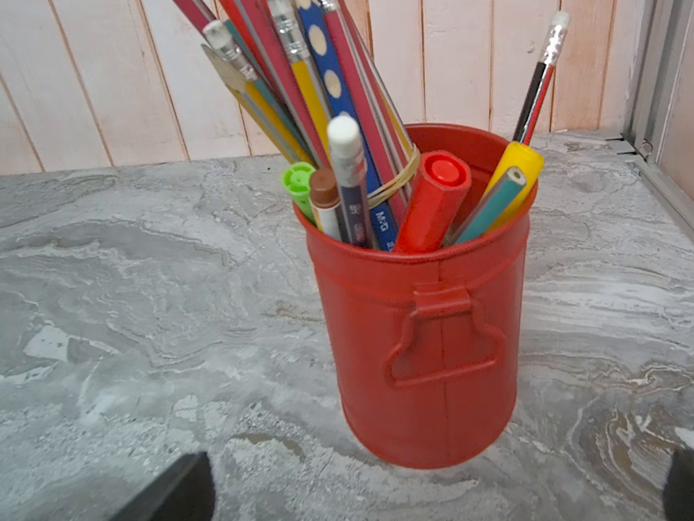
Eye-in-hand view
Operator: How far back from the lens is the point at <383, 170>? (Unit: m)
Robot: Roughly 0.178 m from the viewpoint.
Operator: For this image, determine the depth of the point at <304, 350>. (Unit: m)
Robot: Roughly 0.293 m.
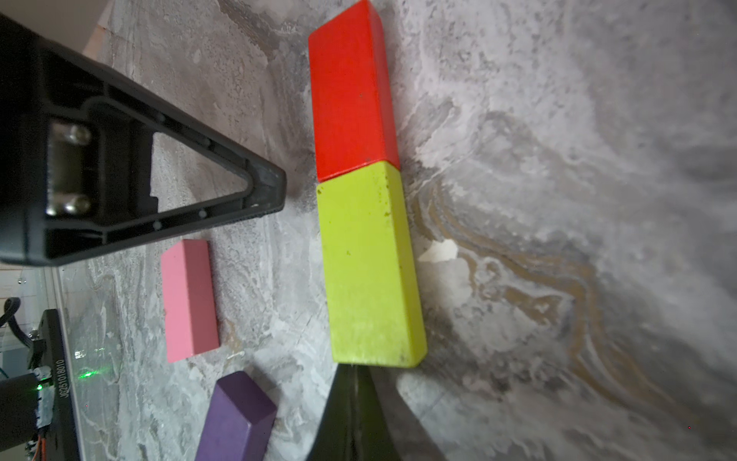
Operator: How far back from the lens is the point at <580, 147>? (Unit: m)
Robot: Roughly 0.071 m from the viewpoint.
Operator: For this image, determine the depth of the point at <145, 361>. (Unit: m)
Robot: Roughly 0.188 m.
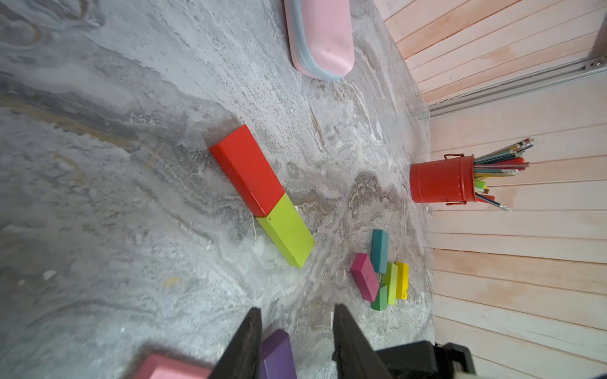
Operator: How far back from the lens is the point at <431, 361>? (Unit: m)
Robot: Roughly 0.158 m from the viewpoint.
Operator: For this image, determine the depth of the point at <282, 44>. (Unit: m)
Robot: Roughly 0.204 m.
